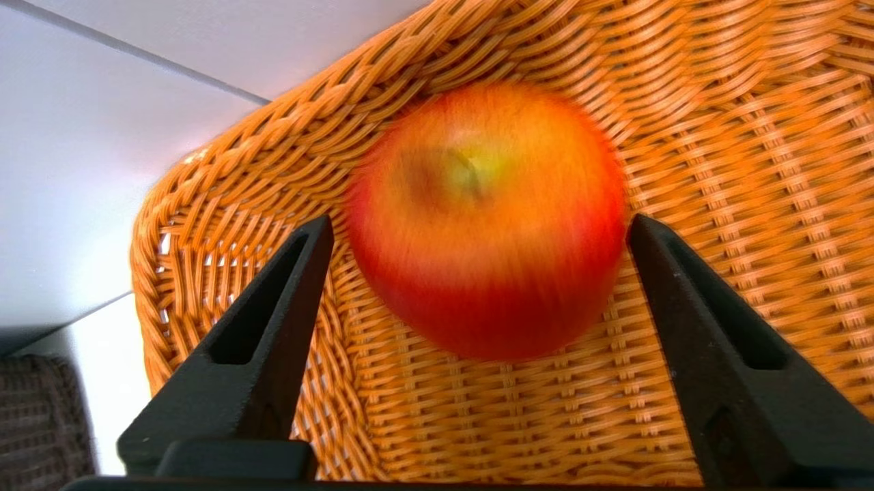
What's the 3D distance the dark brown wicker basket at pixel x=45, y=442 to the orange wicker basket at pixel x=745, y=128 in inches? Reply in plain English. Roughly 18.0 inches in a straight line.
